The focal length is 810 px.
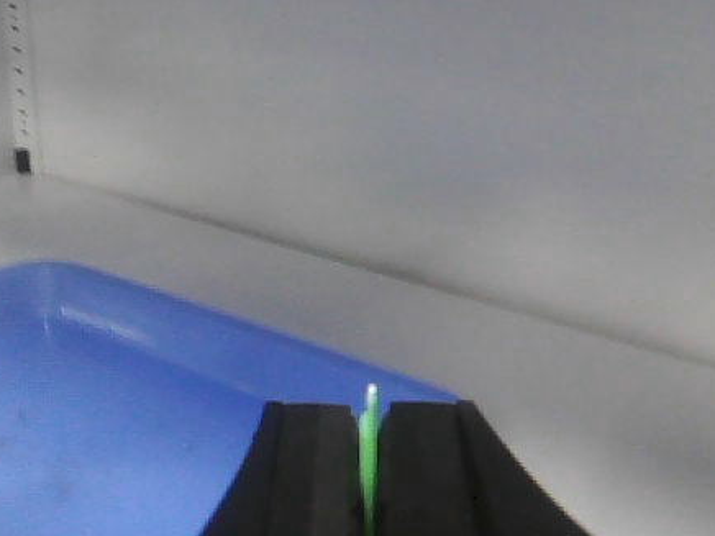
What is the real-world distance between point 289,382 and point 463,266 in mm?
202

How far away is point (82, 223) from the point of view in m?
0.69

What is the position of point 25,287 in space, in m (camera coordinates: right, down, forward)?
(-0.206, 0.012, 0.509)

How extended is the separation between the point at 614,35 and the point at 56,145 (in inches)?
20.96

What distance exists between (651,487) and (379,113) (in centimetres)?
32.1

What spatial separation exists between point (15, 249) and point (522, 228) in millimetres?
380

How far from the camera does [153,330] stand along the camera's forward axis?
0.48 meters

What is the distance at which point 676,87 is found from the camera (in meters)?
0.48

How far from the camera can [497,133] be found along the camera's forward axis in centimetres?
55.1

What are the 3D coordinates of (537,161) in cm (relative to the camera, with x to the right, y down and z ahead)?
(12.0, -7.2, 54.2)

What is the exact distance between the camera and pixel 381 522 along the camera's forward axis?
88 mm

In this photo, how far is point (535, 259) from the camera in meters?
0.56

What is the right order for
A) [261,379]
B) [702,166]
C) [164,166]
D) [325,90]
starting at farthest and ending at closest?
[164,166]
[325,90]
[702,166]
[261,379]

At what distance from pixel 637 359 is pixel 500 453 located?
0.45m

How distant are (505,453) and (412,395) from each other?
0.31 m

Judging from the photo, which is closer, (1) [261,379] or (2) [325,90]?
(1) [261,379]

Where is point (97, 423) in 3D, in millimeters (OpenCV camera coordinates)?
(-130, 78, 413)

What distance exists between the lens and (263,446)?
10.2 cm

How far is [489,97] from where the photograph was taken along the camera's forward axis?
547 mm

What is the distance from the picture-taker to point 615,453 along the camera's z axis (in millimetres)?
423

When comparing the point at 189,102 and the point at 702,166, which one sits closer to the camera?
the point at 702,166

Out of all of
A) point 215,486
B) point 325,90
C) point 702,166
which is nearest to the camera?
point 215,486

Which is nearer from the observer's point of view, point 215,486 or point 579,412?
point 215,486
